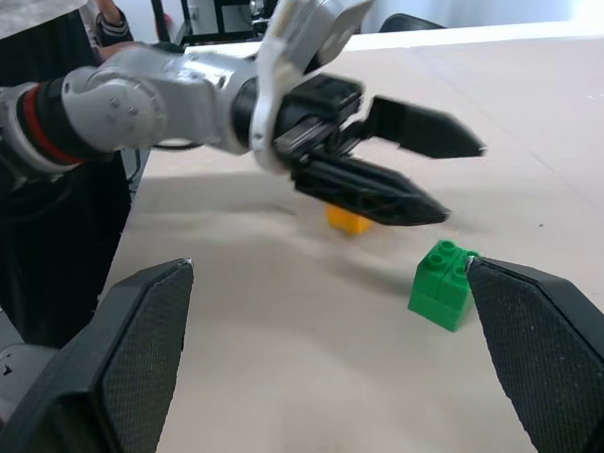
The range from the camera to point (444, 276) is 21.9 cm.
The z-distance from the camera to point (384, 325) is 23.1 cm.
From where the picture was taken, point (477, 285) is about 9.7 cm away.
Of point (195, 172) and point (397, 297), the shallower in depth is point (397, 297).
